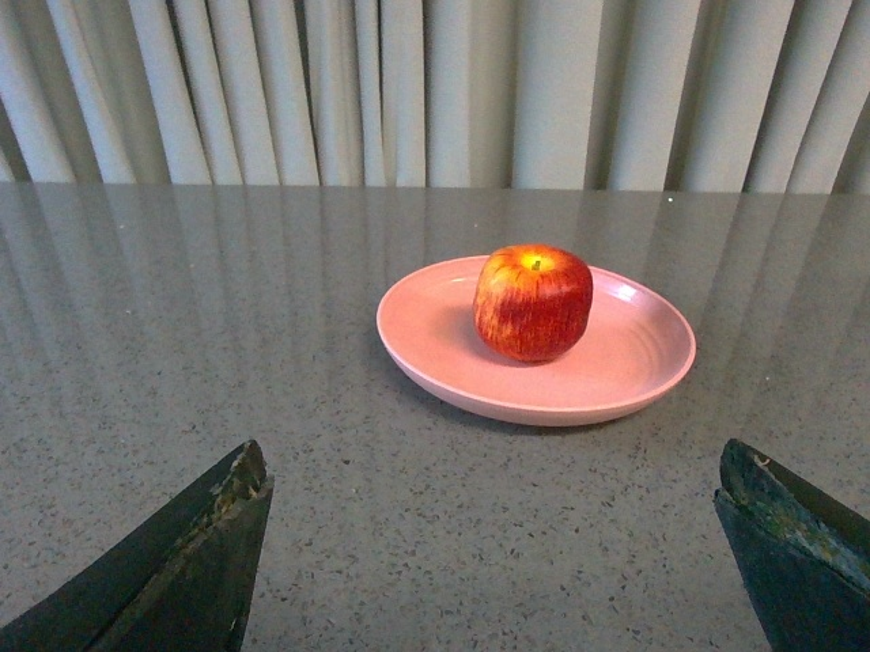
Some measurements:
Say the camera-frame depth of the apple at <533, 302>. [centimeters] 29.9 centimeters.
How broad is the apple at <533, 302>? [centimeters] I'd say 6.6 centimeters.
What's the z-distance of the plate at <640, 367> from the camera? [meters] Around 0.330 meters.
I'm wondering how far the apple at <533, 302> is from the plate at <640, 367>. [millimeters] About 87 millimeters, straight-line.
